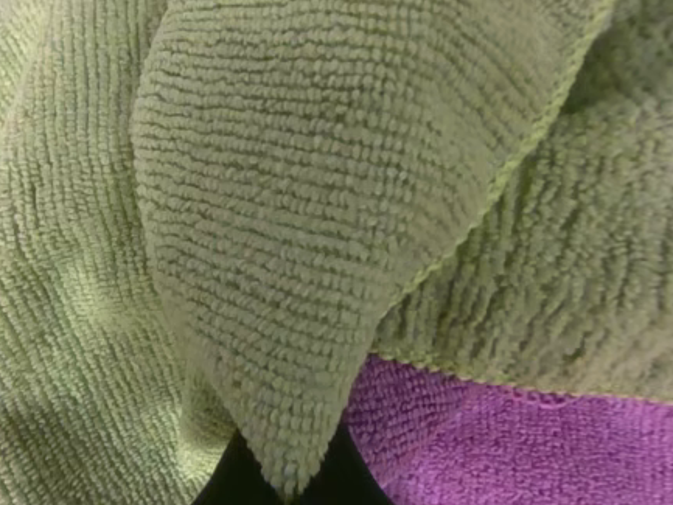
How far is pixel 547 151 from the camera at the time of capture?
8.3 centimetres

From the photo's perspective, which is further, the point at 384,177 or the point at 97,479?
the point at 97,479

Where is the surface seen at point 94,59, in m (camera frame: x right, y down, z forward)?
(-0.046, -0.037, 0.091)

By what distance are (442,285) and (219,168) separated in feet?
0.136

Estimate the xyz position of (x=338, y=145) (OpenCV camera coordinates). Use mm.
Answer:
(0, -16, 73)

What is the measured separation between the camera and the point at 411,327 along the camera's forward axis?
0.288 feet

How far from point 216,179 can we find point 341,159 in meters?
0.020

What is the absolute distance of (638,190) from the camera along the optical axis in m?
0.082

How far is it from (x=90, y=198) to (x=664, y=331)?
0.099 m

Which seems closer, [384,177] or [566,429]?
[384,177]

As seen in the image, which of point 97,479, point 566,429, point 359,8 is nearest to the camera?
point 359,8

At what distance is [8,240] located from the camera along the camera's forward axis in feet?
0.283

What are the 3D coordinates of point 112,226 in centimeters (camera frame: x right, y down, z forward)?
(-4.1, -0.5, 8.9)

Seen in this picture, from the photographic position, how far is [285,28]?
7.5 centimetres

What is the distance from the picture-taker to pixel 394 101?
2.84 inches

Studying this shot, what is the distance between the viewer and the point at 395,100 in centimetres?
7.2

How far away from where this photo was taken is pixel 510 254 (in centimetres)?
8.5

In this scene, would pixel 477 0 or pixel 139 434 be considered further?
pixel 139 434

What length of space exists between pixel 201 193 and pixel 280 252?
17mm

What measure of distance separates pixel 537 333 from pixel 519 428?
0.139 feet

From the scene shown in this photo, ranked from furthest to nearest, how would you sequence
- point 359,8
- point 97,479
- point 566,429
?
point 566,429, point 97,479, point 359,8

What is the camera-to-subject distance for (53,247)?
8.8 centimetres
